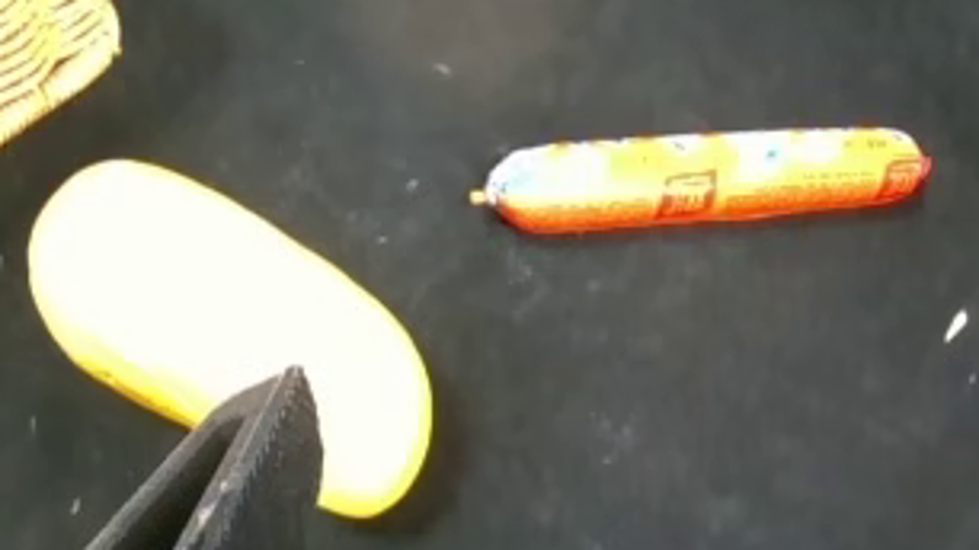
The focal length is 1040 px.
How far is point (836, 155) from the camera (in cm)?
36.7
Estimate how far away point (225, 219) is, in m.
0.27
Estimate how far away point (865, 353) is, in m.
0.36
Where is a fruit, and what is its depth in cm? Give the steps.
Position in the image: (238, 330)
Endpoints: (36, 218), (429, 439)
Span in pixels = √((429 - 36)² + (439 - 218)²) = 451 px
True span ≈ 11.3 cm
Depth = focal length · true span / span in pixels = 1040 · 11.3 / 451 = 26.1 cm
